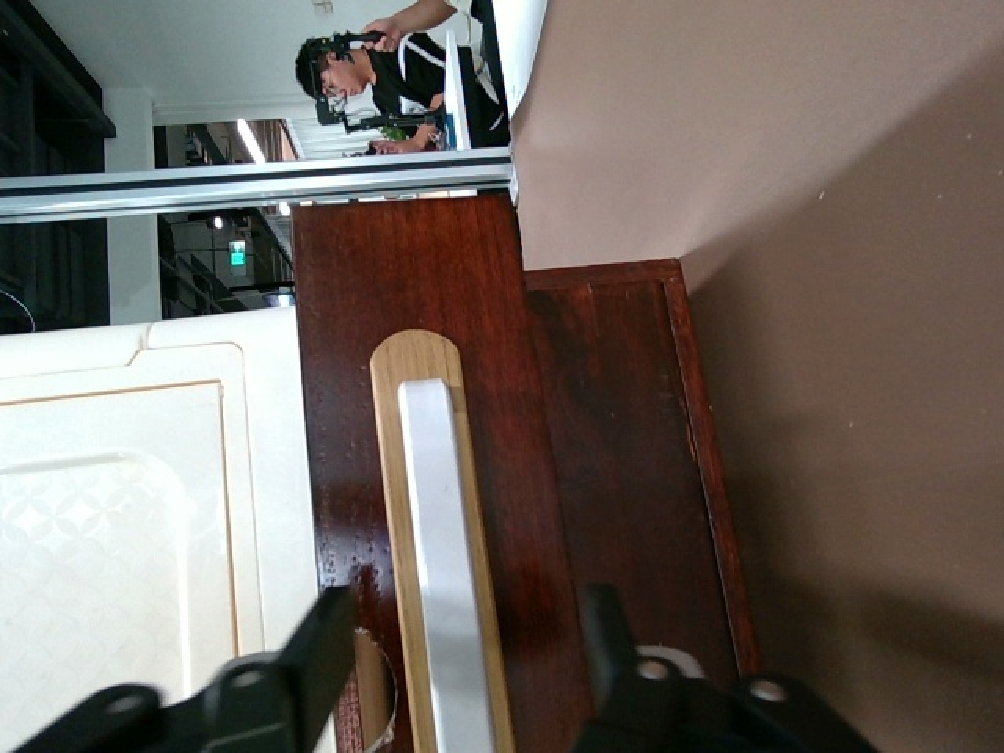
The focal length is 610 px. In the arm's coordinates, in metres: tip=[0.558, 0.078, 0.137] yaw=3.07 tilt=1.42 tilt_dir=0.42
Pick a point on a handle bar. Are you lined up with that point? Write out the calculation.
Handle bar: at (449, 532)
Where the gripper would land, going straight down: (925, 504)
Gap right in the picture ≈ -0.004 m
Gap up in the picture ≈ 0.015 m (measured parallel to the ground, though from here the point appears below the landing spot)
Picture right, in the arm's axes = (cos(yaw), sin(yaw)) = (cos(3.07), sin(3.07)) = (-0.997, 0.072)
Picture up, in the arm's axes = (-sin(yaw), cos(yaw)) = (-0.072, -0.997)
Move = gap right × picture right + gap up × picture up = -0.004 × (-0.997, 0.072) + 0.015 × (-0.072, -0.997) = (0.003, -0.015) m
Goal = tip + move = (0.558, 0.078) + (0.003, -0.015) = (0.561, 0.063) m
Length of the move = √(0.003² + (-0.015)²) = 0.015 m
Lined up (within 0.02 m)? 0.015 < 0.02, so yes
